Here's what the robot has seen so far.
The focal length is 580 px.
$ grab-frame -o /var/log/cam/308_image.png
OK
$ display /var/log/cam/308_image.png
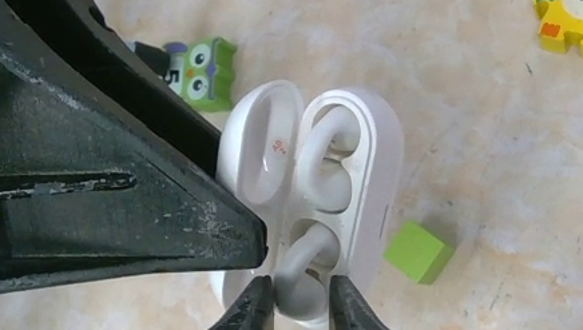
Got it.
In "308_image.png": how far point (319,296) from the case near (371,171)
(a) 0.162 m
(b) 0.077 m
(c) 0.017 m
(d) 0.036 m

d

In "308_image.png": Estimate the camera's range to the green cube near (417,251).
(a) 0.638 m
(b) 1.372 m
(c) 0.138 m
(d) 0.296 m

d

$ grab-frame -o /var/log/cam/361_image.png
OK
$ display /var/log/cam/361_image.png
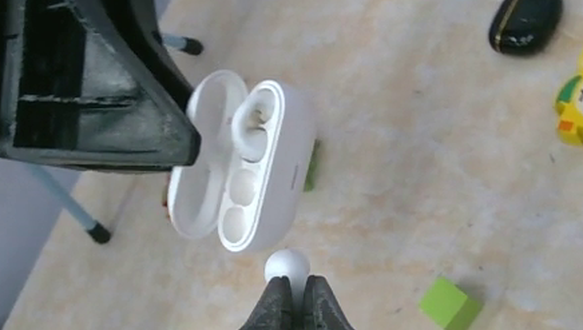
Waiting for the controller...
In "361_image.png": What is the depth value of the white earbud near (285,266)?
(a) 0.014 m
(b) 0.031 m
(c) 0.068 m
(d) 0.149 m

d

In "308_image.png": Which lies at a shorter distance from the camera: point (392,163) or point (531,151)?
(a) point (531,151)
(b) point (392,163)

b

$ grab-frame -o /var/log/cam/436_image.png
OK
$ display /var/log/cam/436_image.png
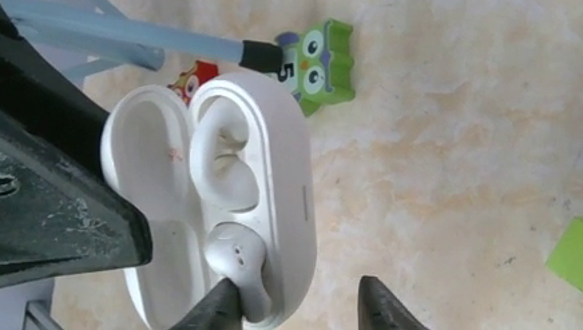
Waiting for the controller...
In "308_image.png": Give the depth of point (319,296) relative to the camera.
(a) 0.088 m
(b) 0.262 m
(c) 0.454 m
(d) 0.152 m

d

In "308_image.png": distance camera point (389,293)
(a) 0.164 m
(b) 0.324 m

b

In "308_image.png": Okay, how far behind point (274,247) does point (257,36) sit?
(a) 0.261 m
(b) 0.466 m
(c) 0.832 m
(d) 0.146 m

a

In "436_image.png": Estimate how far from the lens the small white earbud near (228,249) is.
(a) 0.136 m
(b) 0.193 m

a

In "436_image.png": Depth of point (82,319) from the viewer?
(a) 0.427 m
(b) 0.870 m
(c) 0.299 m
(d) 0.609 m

d

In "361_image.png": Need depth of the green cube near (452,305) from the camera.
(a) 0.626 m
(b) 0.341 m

b

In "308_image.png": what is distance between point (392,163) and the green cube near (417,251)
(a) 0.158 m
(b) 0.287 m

a

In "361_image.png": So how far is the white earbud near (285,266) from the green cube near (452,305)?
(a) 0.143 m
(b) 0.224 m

b

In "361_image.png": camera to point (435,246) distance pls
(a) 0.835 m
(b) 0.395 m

b

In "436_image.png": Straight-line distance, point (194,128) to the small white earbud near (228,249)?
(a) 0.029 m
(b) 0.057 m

a

